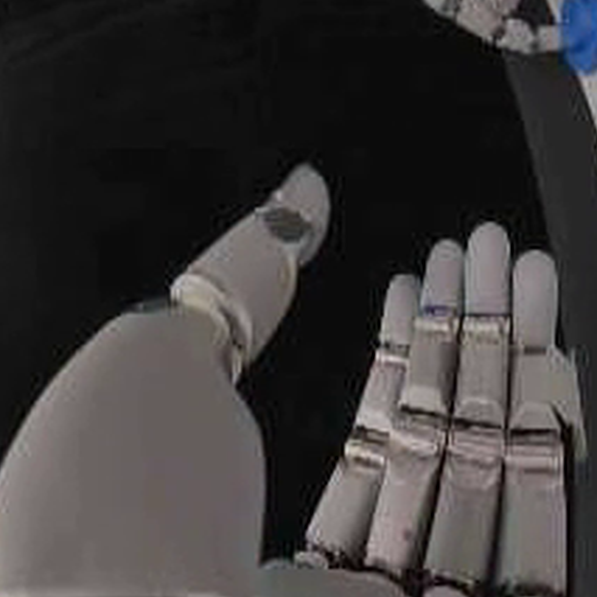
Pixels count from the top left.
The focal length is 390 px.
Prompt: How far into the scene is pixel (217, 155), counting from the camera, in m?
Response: 0.658

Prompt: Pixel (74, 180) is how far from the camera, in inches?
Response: 27.0

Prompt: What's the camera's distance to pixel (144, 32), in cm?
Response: 81.1

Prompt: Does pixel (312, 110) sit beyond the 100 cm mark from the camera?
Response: nope

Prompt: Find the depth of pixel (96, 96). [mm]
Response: 761

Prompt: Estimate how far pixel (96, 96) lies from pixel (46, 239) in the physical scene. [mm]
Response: 301

